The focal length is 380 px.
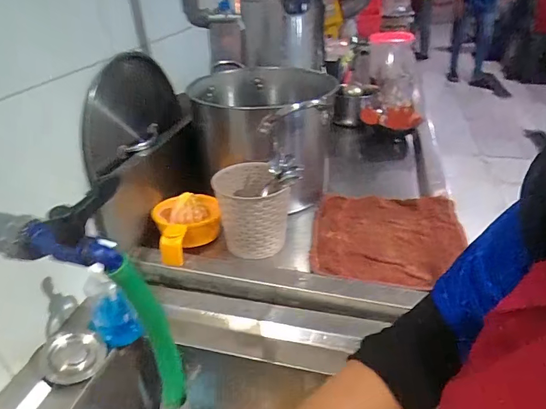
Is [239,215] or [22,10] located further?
[22,10]

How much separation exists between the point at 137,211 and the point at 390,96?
0.994 meters

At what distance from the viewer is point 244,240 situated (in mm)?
669

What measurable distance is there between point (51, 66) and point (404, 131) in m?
0.994

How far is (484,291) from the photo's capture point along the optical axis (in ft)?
1.035

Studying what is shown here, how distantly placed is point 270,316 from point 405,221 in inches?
14.22

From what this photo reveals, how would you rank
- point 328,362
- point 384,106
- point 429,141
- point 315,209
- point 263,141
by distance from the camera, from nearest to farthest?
point 328,362 < point 263,141 < point 315,209 < point 429,141 < point 384,106

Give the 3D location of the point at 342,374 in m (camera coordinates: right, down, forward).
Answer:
(0.066, 0.161, 0.361)

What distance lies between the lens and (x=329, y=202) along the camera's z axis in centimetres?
86.9

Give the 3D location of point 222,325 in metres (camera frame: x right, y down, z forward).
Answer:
(-0.080, 0.191, 0.590)

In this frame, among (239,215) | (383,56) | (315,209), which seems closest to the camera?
(239,215)

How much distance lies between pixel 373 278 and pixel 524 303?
1.373 ft

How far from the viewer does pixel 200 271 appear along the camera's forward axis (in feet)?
2.131

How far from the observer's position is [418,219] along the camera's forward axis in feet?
2.565

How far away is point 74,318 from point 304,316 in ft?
1.170

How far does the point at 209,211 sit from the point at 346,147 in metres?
0.631

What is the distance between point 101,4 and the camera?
2.450ft

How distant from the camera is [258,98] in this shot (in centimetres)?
100.0

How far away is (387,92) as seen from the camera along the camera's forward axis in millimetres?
1327

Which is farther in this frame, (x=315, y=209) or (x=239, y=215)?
(x=315, y=209)

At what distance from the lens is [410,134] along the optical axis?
44.29 inches

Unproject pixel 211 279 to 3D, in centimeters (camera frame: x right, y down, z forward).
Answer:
(-10.6, 12.8, 64.0)

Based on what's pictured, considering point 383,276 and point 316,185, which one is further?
point 316,185
